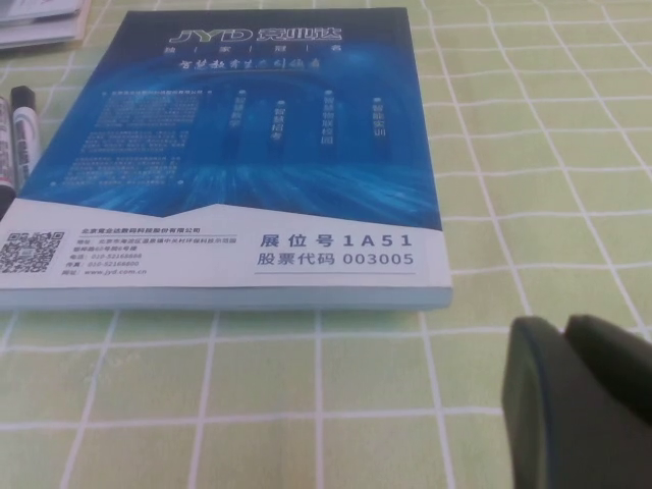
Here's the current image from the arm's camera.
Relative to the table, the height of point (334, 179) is 31 millimetres.
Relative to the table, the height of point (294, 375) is 0 millimetres.
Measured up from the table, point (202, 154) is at 31 millimetres.
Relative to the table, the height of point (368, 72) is 30 millimetres.
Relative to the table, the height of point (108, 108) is 30 millimetres.
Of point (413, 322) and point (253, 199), point (253, 199) is higher.
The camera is 221 millimetres above the table.
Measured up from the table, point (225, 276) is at 31 millimetres.
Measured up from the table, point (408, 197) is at 31 millimetres.
